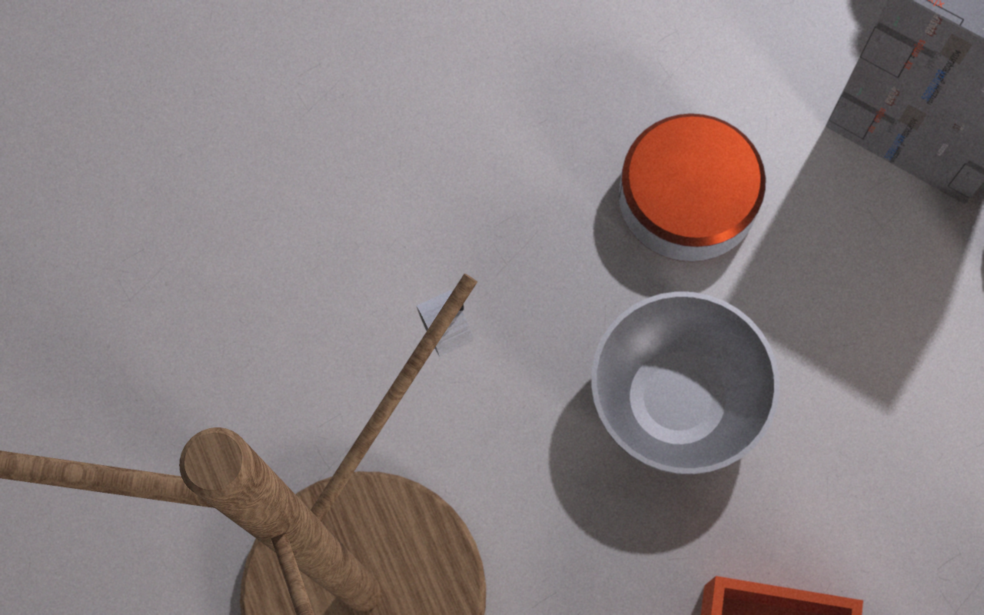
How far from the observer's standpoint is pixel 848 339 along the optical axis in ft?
2.64

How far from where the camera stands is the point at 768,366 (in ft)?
2.50

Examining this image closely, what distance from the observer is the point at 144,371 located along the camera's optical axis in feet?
2.65

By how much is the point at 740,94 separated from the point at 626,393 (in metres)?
0.21

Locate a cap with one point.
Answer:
[453, 331]

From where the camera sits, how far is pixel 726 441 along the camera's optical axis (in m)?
0.77

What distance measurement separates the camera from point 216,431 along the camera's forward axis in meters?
0.40

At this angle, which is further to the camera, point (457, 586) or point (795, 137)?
point (795, 137)

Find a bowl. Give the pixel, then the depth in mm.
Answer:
(685, 383), 795 mm

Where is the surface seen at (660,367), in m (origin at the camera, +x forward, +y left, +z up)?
(0.798, -0.099, -0.035)

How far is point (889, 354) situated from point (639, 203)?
17.3 centimetres

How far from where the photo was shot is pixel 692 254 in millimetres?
806

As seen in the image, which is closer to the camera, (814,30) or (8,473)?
(8,473)

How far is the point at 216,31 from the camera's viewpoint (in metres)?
0.88

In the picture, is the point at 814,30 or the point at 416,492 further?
the point at 814,30

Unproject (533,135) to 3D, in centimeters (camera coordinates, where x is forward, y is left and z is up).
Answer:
(84.9, -2.6, 10.7)

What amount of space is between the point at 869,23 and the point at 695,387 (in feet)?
0.88

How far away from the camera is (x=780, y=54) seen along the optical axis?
862mm

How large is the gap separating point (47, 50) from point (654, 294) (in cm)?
41.8
